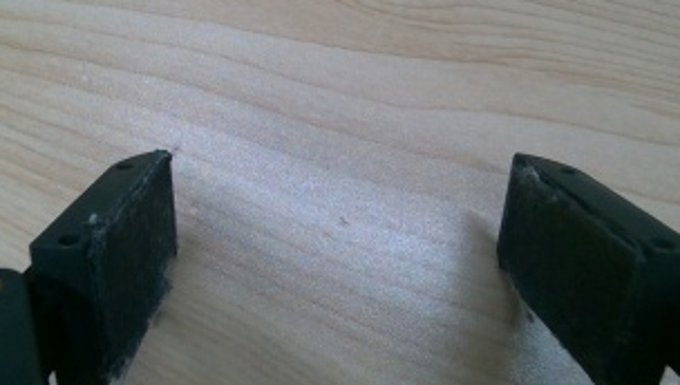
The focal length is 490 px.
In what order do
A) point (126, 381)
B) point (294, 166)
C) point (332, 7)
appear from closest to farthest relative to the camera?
point (126, 381) < point (294, 166) < point (332, 7)

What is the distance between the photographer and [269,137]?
0.115 meters

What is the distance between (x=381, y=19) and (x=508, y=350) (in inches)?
3.49

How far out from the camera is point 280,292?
0.330 feet

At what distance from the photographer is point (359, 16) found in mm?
134

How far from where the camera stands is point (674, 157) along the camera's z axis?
121 millimetres

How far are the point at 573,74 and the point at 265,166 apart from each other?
0.084 m

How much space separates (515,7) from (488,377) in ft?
0.326

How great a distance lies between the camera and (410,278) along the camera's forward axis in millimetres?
104

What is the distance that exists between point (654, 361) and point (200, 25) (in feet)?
0.395

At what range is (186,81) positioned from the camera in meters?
0.121

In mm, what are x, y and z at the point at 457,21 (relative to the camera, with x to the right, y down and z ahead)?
(32, -48, 135)

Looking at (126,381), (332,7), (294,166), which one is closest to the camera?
(126,381)

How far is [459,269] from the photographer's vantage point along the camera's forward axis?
0.106 meters

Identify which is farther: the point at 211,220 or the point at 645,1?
the point at 645,1

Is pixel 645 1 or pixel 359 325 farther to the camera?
pixel 645 1

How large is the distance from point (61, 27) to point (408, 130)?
0.321ft

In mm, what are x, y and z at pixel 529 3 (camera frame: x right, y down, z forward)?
(54, -54, 140)

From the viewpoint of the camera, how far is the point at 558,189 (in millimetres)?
79

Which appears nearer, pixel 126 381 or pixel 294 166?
pixel 126 381

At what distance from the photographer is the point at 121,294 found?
0.065m

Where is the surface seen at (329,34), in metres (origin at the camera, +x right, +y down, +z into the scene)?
(-0.003, -0.043, 0.130)

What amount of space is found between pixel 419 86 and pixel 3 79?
0.107m
